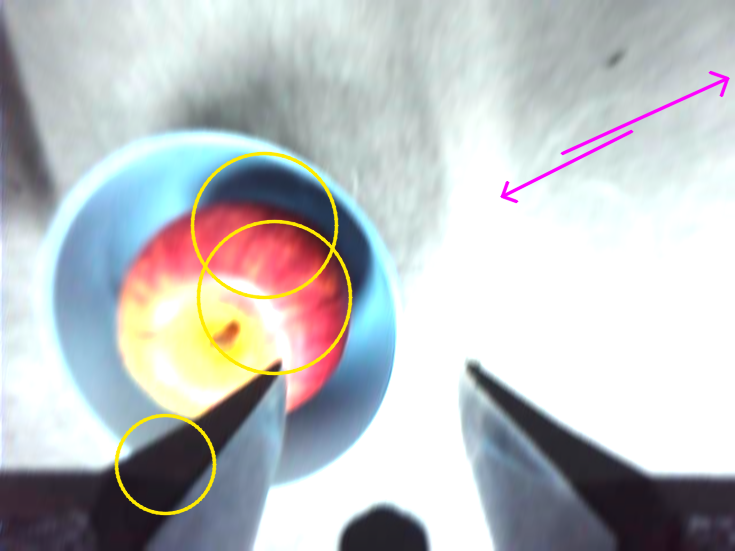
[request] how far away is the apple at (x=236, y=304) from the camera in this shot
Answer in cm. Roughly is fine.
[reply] 16 centimetres.
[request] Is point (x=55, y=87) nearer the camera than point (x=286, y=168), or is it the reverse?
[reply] Point (x=286, y=168).
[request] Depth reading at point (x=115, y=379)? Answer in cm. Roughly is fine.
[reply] 19 centimetres.
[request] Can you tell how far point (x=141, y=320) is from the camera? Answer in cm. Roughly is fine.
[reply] 16 centimetres.
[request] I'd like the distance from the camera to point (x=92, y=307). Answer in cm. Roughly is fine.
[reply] 19 centimetres.
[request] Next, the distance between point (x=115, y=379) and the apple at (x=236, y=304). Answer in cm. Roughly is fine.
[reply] 7 centimetres.
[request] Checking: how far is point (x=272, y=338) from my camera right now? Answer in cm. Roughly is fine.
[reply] 16 centimetres.
